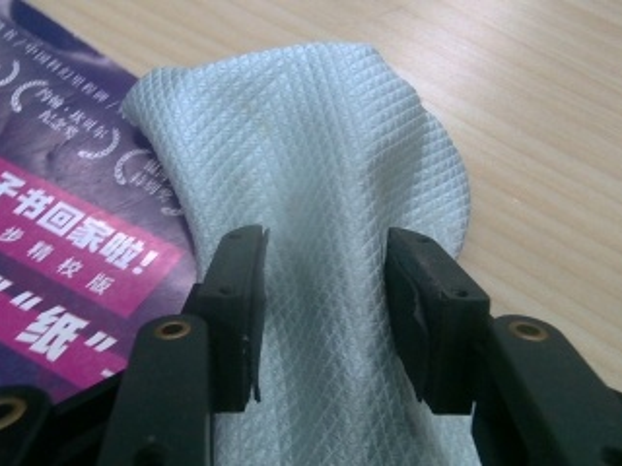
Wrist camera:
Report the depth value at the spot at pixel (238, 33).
0.171 metres
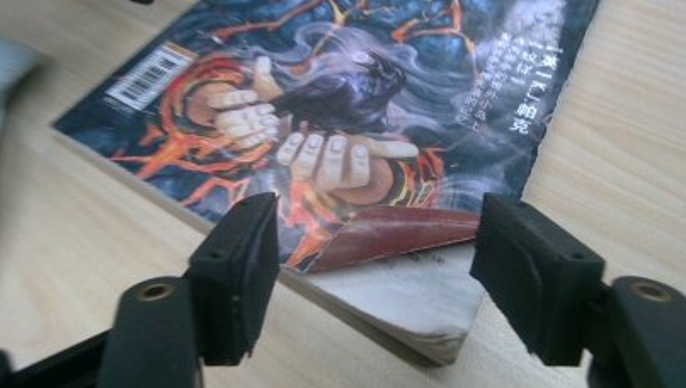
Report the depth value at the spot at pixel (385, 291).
0.123 metres
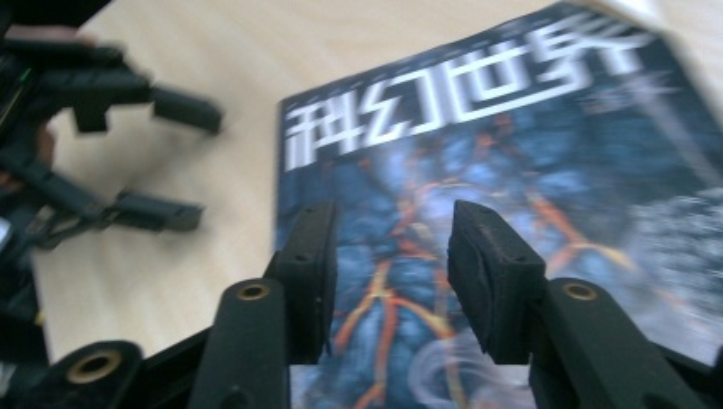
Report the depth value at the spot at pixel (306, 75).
0.238 metres
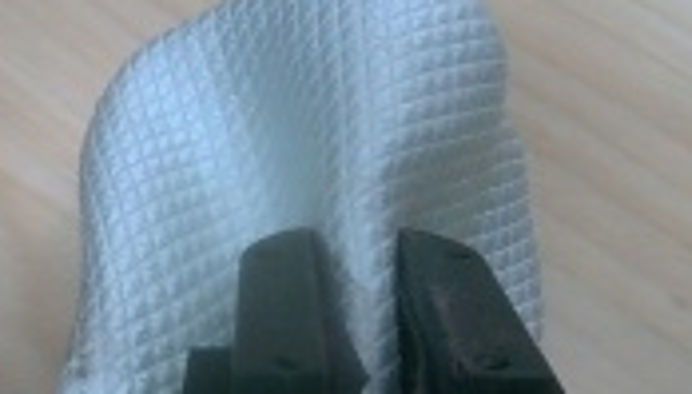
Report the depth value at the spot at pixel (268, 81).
0.105 metres
